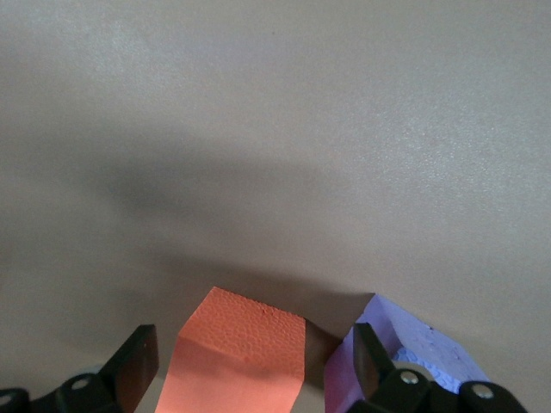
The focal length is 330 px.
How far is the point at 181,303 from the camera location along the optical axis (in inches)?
8.09

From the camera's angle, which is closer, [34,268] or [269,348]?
[269,348]

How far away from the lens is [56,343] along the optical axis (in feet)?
0.716

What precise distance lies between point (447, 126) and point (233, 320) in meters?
0.152

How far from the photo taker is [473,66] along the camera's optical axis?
0.560 feet

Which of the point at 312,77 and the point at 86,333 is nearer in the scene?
the point at 312,77

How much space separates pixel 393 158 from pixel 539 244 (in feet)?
0.304

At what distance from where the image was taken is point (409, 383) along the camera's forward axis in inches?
3.94

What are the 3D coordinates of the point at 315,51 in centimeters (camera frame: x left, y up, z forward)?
(-2.0, 8.4, 17.7)

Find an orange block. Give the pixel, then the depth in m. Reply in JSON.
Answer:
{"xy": [244, 353], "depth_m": 0.146}

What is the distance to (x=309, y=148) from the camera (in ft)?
0.606

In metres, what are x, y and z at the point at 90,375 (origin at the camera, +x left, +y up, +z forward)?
(0.061, -0.055, 0.108)

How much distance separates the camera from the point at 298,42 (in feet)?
0.582

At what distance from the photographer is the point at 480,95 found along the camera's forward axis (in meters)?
0.172

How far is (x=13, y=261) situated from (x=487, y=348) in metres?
0.296

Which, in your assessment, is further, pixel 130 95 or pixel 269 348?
pixel 130 95

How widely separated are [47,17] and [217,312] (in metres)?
0.192

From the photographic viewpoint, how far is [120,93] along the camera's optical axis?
191 mm
